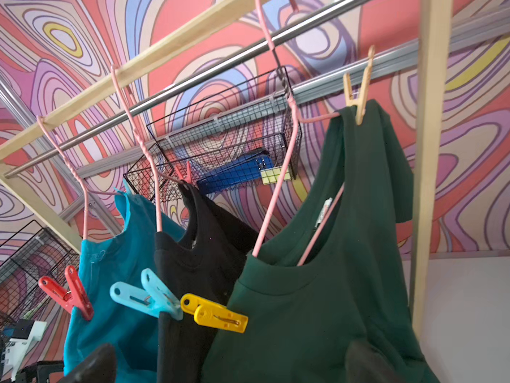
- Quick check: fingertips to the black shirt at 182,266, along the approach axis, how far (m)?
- 0.125 m
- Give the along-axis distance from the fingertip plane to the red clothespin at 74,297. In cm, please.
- 10.6 cm
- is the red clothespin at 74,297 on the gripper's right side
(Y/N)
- N
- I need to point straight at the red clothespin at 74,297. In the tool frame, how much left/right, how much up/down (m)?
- left: 0.152 m and down: 0.074 m
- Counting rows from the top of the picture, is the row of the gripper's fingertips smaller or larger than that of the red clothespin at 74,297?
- larger
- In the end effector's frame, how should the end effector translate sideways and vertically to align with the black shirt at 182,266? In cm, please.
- left: 5.3 cm and down: 5.4 cm
